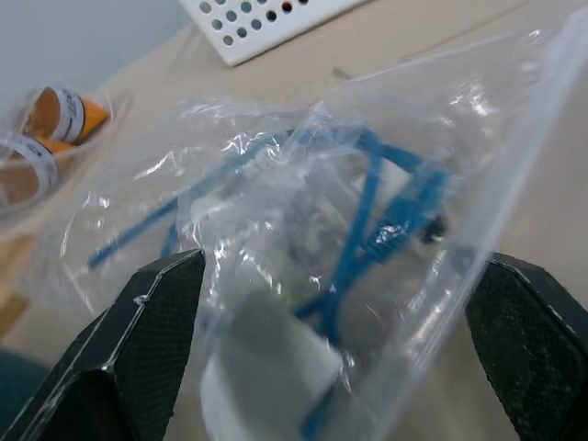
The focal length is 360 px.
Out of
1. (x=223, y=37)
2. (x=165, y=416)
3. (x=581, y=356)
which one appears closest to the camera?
(x=581, y=356)

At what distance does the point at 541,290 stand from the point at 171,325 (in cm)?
7.4

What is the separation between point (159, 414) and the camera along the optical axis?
0.075m

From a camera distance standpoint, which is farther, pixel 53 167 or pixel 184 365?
pixel 53 167

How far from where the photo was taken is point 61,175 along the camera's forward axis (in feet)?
1.116

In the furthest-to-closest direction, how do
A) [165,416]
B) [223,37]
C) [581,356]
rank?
[223,37] → [165,416] → [581,356]

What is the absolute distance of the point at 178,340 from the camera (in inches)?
3.11

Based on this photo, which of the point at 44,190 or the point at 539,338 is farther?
the point at 44,190

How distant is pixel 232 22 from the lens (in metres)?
0.271

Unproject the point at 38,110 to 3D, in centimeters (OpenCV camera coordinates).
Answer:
(-24.2, -10.6, 34.5)

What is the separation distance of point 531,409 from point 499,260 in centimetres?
2.9

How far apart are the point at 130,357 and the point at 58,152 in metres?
0.347

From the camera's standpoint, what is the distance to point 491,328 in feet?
0.262

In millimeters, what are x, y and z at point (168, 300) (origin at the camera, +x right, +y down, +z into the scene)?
(-26, 17, 77)

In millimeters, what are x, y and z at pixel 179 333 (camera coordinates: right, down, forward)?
(-24, 25, 80)

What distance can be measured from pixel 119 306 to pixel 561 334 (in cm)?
8.0

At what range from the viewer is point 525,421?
0.069 metres

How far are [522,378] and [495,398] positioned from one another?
0.011 meters

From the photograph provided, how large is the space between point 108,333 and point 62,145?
1.163ft

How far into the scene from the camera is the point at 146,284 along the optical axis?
0.076 metres

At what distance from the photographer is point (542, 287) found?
0.070 metres

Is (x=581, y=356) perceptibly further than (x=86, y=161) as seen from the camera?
No

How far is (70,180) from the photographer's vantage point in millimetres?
342
